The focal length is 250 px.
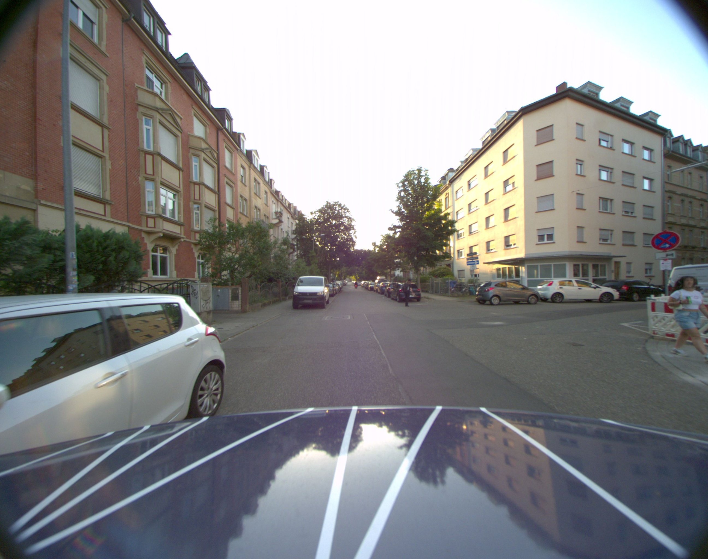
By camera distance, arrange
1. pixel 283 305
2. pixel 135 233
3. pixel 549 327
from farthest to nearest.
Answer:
pixel 283 305
pixel 135 233
pixel 549 327

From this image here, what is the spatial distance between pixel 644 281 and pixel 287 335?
35.0 m

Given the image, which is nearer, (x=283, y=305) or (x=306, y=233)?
(x=283, y=305)

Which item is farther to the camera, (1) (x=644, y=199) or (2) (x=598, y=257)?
(1) (x=644, y=199)

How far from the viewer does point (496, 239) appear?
2647 cm

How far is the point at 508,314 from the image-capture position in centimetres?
1139

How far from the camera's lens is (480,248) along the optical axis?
29.8 m

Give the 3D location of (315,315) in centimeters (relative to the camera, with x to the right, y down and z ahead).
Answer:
(-200, 168, 1249)

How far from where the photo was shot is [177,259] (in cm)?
1636

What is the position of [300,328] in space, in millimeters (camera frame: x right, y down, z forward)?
(-1965, 1652, 8857)

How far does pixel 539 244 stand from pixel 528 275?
110 inches

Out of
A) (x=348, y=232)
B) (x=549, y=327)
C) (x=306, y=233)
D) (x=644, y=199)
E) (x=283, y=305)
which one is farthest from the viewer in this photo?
(x=306, y=233)

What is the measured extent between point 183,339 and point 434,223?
19.0 metres

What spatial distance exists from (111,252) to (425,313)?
37.4 ft

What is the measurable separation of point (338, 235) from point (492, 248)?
23004 mm

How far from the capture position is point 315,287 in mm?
14731

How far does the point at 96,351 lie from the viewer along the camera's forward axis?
1.83m

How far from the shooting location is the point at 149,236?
46.1ft

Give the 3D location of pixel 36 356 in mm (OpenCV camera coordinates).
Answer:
(-2277, 532, 1775)

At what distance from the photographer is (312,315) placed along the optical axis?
41.8 ft

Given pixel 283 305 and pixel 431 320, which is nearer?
pixel 431 320

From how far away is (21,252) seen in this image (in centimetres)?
408

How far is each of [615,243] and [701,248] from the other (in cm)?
1858
